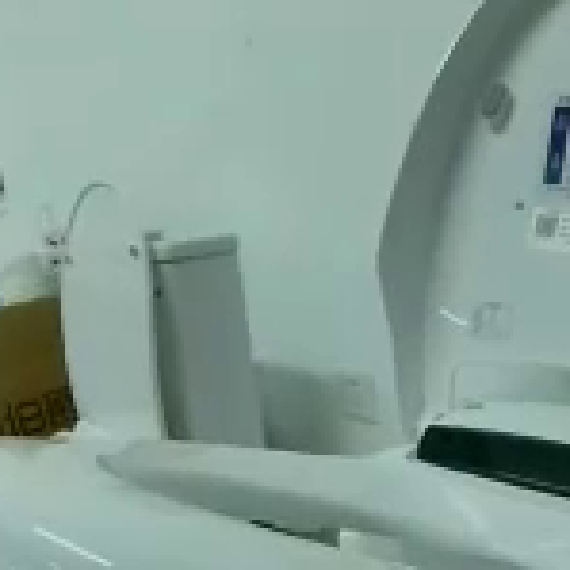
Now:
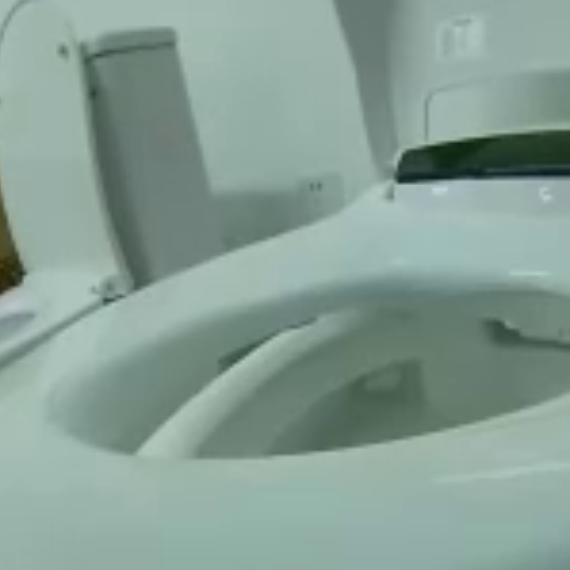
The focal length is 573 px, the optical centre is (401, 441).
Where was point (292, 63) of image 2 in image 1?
[342, 269]
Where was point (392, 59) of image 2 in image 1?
[426, 327]
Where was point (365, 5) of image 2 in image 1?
[407, 271]
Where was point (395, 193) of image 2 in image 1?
[415, 460]
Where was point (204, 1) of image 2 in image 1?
[268, 191]
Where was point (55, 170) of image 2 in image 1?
[116, 349]
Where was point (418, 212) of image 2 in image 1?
[434, 480]
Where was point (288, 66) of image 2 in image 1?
[338, 272]
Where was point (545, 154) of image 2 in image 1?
[547, 467]
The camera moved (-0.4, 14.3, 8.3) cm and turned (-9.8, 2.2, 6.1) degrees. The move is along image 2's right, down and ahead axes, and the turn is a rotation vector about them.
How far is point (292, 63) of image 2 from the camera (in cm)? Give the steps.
Same point in image 1: (342, 269)
Lens distortion: too large to triangulate
Estimated depth ≈ 73.5 cm
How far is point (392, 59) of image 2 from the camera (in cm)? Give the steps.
Same point in image 1: (426, 327)
Lens distortion: too large to triangulate
Estimated depth ≈ 49.4 cm
